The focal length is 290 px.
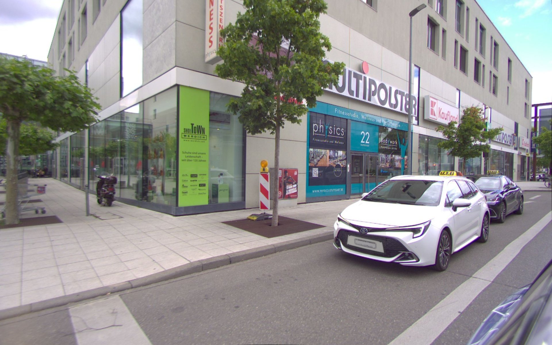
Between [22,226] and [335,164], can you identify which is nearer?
[22,226]

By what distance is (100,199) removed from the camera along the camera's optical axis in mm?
11337

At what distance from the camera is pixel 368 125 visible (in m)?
14.5

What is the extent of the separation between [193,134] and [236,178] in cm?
219

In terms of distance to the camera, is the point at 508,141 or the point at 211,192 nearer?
the point at 211,192

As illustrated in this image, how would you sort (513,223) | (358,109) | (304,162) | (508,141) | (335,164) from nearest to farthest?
1. (513,223)
2. (304,162)
3. (335,164)
4. (358,109)
5. (508,141)

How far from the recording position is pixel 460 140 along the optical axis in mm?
17872

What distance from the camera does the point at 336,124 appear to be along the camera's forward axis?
12.9m

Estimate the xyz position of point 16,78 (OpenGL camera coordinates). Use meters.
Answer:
(-5.74, 1.97, -6.41)

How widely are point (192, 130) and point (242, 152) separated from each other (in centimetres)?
215

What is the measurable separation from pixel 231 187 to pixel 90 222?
13.6 ft

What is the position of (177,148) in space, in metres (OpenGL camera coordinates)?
(-2.69, 0.56, -8.08)

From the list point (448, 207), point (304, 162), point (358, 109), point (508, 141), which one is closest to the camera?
point (448, 207)

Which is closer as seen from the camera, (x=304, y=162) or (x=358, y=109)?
(x=304, y=162)

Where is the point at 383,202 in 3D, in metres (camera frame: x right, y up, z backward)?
(2.01, -0.57, -5.14)

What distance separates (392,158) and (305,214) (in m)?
9.63

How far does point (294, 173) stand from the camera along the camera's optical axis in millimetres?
10563

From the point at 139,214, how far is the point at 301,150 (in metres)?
6.20

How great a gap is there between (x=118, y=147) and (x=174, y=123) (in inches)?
637

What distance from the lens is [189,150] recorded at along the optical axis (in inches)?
328

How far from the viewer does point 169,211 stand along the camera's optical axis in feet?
27.7

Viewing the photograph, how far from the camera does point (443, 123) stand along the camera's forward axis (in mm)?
18098

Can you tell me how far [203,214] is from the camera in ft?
27.7
